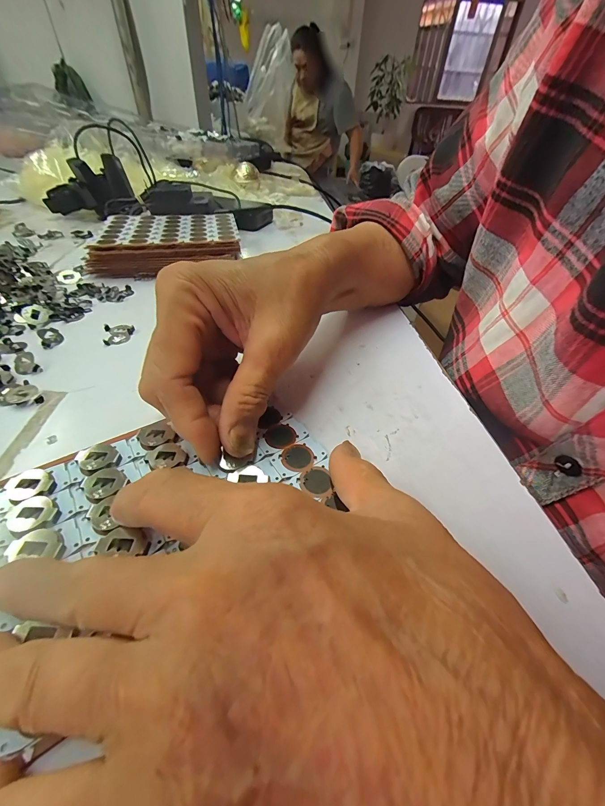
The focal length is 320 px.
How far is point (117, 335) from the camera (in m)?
0.259
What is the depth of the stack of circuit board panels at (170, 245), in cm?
37.3
